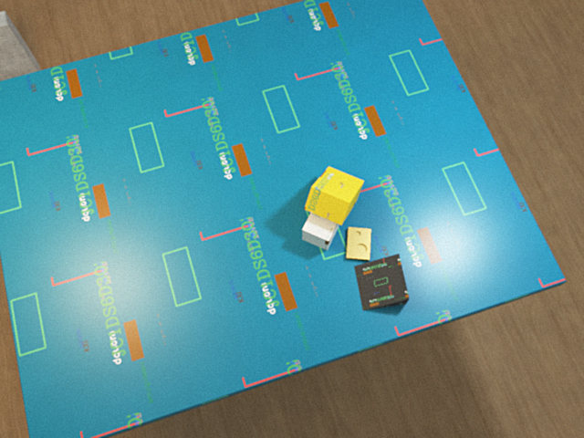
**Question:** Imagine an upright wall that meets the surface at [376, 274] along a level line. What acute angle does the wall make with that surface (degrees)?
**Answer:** 64

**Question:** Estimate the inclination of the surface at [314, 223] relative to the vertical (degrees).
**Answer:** 90

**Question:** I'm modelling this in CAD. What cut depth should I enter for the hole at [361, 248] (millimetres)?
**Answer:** 4

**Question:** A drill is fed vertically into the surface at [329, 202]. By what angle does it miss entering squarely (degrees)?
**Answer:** 49

